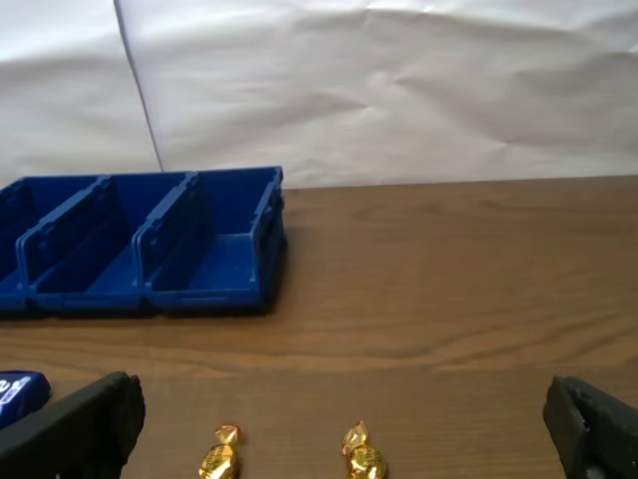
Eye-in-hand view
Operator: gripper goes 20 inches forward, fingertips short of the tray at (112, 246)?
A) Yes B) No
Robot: B
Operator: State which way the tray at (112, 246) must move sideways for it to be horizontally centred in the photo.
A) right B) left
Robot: A
